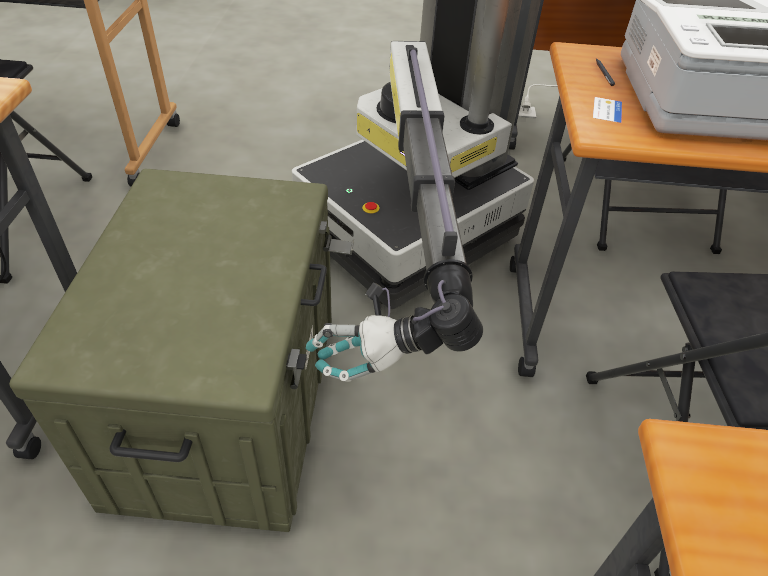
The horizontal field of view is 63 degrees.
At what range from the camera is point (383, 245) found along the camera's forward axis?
1.63 metres

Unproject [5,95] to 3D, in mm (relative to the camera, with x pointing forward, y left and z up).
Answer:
(1174, 714, 363)

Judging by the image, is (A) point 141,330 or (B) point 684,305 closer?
(A) point 141,330

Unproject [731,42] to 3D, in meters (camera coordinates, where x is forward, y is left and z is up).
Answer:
(1.078, -0.602, 0.425)

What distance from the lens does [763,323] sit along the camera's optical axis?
3.966 feet

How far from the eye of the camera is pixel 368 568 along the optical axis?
129.4 cm

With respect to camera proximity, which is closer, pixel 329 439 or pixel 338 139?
pixel 329 439

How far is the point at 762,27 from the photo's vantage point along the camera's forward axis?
3.683 ft

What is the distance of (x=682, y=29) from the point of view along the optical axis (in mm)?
1111

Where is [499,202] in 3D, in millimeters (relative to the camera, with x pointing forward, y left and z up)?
(1796, -333, 247)

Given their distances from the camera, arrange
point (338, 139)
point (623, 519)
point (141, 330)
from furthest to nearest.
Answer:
point (338, 139), point (623, 519), point (141, 330)

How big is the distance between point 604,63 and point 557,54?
4.12 inches

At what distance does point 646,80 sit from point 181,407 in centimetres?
106.0

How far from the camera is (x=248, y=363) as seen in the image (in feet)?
3.46

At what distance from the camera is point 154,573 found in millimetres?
1269

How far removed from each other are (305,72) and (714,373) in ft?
7.35

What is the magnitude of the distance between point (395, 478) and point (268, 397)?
546 mm

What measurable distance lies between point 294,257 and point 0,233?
592 mm

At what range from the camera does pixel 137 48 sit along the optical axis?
114.39 inches

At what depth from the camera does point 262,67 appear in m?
2.83

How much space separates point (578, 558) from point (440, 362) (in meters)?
0.58

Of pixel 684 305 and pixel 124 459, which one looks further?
pixel 684 305

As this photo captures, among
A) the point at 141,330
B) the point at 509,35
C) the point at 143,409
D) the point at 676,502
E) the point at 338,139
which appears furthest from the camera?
the point at 338,139
